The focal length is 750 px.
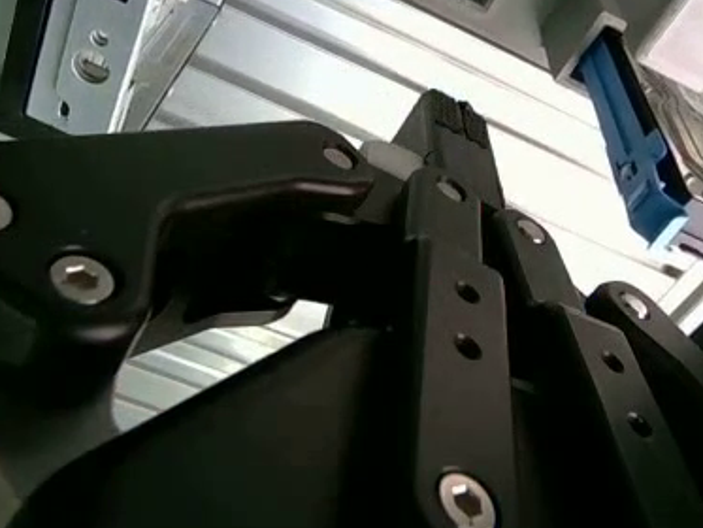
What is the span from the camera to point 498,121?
1.263 feet

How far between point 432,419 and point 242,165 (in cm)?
4.6

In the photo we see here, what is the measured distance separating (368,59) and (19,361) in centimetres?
32.0

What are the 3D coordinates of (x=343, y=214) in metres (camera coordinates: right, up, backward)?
(-0.001, 0.008, -0.113)

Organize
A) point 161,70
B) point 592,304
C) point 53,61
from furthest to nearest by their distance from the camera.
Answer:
point 161,70 → point 53,61 → point 592,304

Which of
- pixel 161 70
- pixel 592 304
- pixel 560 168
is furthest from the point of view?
pixel 560 168

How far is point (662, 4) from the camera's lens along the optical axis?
0.655ft

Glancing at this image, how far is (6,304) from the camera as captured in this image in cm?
6.9

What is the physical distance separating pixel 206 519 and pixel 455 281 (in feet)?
0.15

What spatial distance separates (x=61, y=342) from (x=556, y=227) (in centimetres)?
38.6

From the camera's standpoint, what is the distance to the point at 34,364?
72mm

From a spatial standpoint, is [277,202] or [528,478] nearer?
[528,478]

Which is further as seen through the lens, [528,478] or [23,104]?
[23,104]

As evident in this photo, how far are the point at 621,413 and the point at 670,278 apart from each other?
39.3cm

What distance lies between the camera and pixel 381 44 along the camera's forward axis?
36.3 cm

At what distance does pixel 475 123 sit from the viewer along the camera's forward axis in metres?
0.15

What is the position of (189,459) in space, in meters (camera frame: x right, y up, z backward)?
(-0.014, -0.017, -0.068)

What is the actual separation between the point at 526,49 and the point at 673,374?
277 millimetres

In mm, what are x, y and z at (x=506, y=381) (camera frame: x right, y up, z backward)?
(17, -13, -84)

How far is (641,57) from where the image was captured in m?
0.20

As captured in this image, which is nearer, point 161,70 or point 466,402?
point 466,402

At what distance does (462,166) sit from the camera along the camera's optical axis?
0.450ft

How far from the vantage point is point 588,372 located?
0.09 metres
